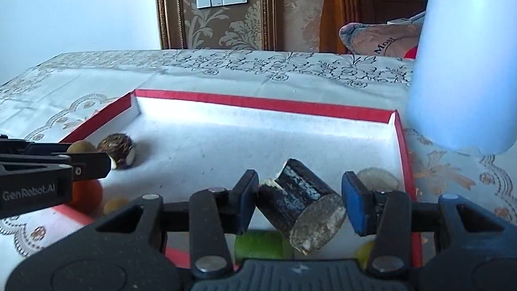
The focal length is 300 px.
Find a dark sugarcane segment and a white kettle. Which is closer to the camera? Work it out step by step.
Dark sugarcane segment: at (300, 206), depth: about 11.9 cm
White kettle: at (475, 78), depth: about 26.2 cm
Comparison: 11.9 < 26.2
Closer to the camera: dark sugarcane segment
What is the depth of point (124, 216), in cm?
7.3
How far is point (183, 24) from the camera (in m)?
0.89
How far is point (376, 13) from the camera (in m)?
1.20
